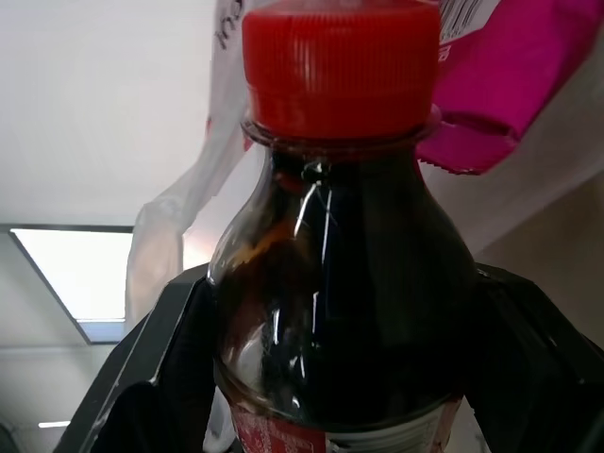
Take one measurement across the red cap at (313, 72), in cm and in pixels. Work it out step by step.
Actual size: about 3.1 cm
Endpoints: (244, 72), (435, 72)
Size in pixels = 435 - 244 = 191 px
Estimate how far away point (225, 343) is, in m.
0.073
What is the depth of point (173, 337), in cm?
6.4
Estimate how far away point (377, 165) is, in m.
0.062
